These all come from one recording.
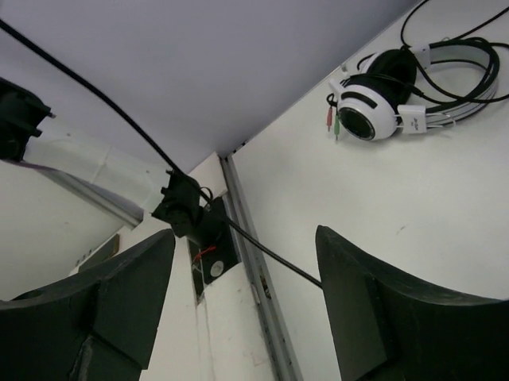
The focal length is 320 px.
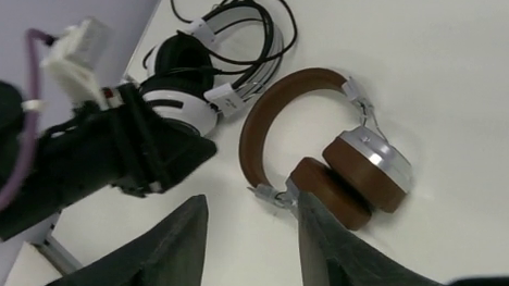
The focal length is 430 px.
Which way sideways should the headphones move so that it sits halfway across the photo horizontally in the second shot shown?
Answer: Left
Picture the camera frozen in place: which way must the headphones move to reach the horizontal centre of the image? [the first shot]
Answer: Left
